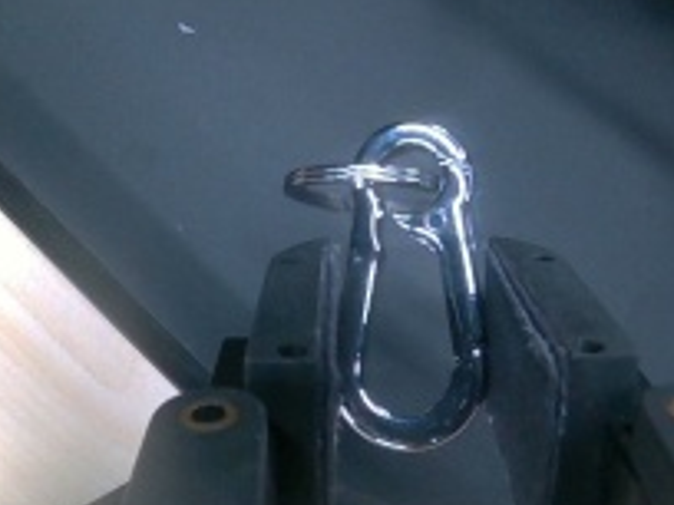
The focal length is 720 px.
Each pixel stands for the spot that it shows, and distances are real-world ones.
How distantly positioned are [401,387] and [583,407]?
0.093 m

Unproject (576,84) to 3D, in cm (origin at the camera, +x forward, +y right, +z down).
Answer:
(17.5, 5.9, -4.1)

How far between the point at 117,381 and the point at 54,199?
0.047 meters

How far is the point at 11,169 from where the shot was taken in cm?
17.9

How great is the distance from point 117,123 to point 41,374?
64 mm

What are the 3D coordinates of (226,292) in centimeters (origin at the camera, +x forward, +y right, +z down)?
(17.1, -2.6, 0.9)

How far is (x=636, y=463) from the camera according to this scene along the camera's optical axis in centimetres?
7.0

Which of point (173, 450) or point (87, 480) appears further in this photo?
point (87, 480)

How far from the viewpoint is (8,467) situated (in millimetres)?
167

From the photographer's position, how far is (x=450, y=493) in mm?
162

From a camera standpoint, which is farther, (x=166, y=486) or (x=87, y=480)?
(x=87, y=480)

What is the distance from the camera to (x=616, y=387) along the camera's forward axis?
2.92 inches

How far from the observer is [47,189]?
17.7 cm

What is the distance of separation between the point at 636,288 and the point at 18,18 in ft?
0.551

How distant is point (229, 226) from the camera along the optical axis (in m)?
0.174

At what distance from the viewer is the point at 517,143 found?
0.174m

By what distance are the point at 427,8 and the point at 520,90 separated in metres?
0.031

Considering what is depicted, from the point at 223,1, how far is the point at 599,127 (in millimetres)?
99

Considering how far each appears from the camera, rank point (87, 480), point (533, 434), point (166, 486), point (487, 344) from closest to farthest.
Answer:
point (166, 486), point (533, 434), point (487, 344), point (87, 480)

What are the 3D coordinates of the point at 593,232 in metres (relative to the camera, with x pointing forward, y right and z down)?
(0.170, 0.061, -0.005)

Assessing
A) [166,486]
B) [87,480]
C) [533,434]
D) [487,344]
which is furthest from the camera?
[87,480]

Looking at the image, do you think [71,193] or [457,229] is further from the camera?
[71,193]

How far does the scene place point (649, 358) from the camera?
0.541 ft
